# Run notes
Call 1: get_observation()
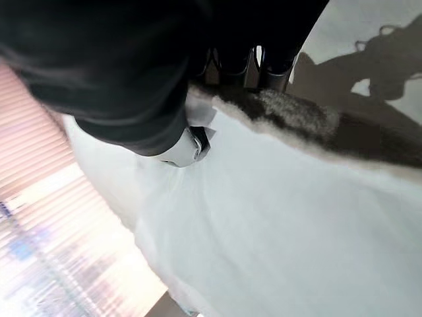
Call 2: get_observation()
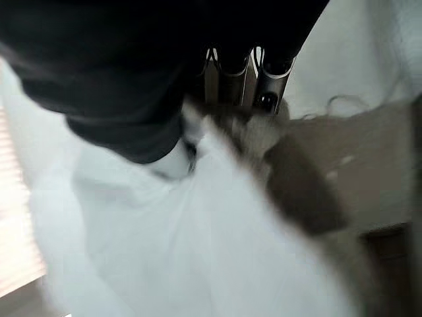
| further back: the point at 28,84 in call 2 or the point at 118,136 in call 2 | the point at 118,136 in call 2 |
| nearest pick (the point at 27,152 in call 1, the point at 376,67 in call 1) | the point at 376,67 in call 1 |
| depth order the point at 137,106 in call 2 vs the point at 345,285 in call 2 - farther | the point at 345,285 in call 2 |
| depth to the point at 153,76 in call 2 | 6.9 cm |
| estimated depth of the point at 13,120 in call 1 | 118.4 cm |
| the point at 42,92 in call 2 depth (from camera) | 6.5 cm |
